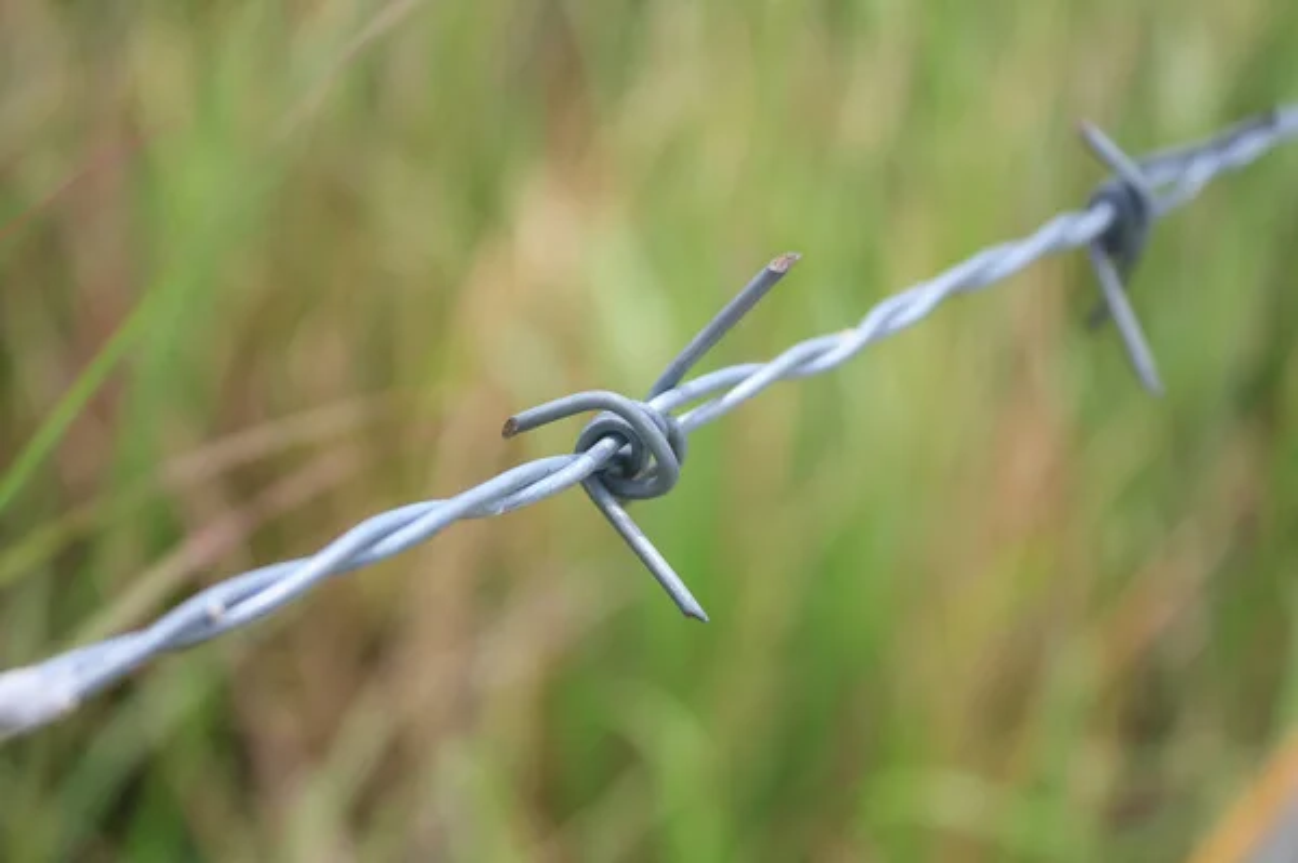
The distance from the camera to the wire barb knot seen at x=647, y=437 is six inches.
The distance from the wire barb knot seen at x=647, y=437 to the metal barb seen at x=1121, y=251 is three inches.
